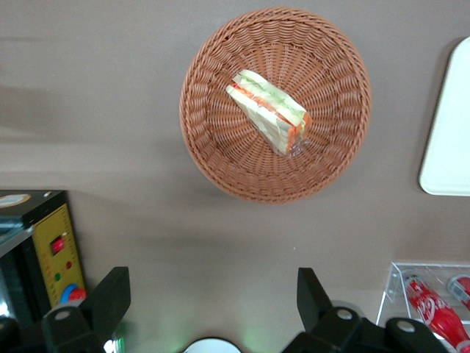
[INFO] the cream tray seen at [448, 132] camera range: 49.1 centimeters
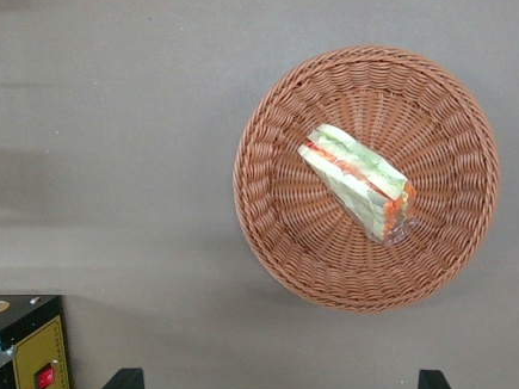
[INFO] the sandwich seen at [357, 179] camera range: 46.0 centimeters
